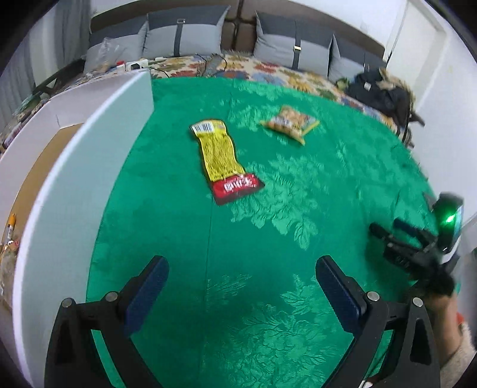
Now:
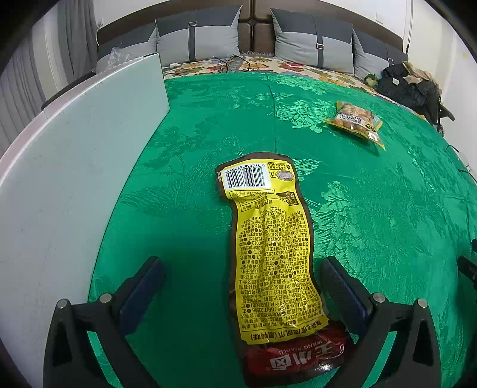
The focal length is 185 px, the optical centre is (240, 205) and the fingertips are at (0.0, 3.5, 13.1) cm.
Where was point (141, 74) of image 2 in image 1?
[136, 91]
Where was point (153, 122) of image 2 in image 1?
[143, 120]
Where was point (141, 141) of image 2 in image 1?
[135, 134]
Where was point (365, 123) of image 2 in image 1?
[293, 124]
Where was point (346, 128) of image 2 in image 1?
[276, 128]
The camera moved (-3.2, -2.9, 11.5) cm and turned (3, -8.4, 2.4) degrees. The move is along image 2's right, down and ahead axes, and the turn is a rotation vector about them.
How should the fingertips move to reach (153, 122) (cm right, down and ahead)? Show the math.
Same point in image 1: (143, 120)
Lens distortion: too large to triangulate
Estimated depth ≈ 20.4 cm
Right of the camera ≈ -11.4 cm
Down from the camera ≈ -10.9 cm
From the fingertips = (right, down, depth) − fingertips = (-11.4, -10.9, 20.4) − (0.0, 3.5, 13.1) = (-11.4, -14.4, 7.3) cm
Between the fingers? no
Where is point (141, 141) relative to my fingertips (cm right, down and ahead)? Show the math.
Same point in image 1: (135, 134)
Lens distortion: too large to triangulate
Estimated depth ≈ 18.2 cm
Right of the camera ≈ -11.5 cm
Down from the camera ≈ -7.3 cm
From the fingertips = (right, down, depth) − fingertips = (-11.5, -7.3, 18.2) − (0.0, 3.5, 13.1) = (-11.5, -10.8, 5.1) cm
Between the fingers? no
